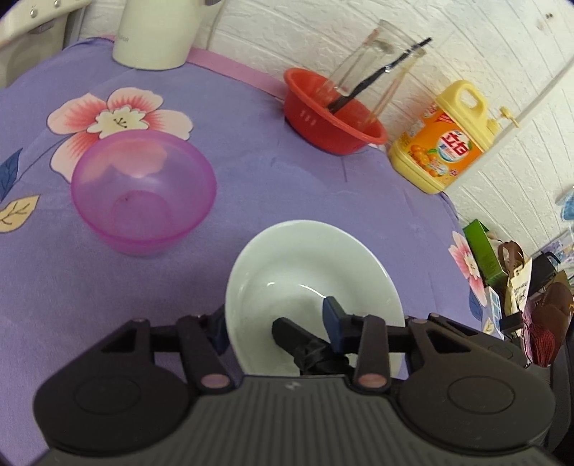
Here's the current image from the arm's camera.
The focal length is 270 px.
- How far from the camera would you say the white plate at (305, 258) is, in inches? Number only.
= 7
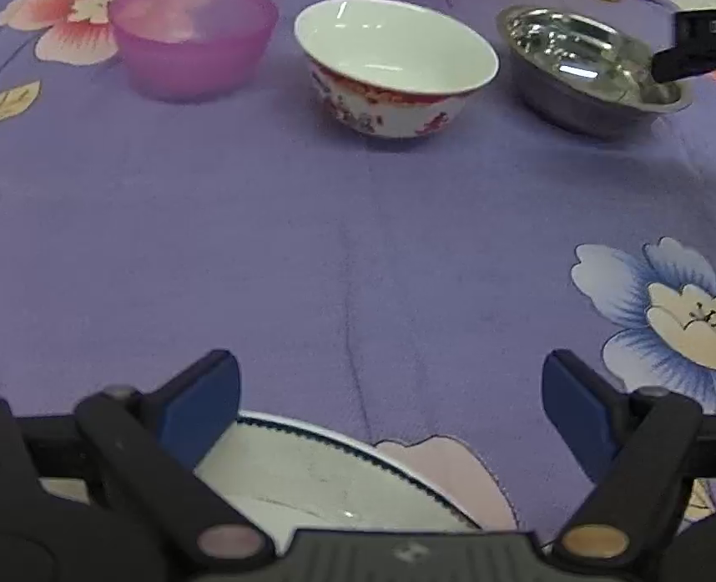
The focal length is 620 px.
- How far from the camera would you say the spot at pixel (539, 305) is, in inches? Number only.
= 11
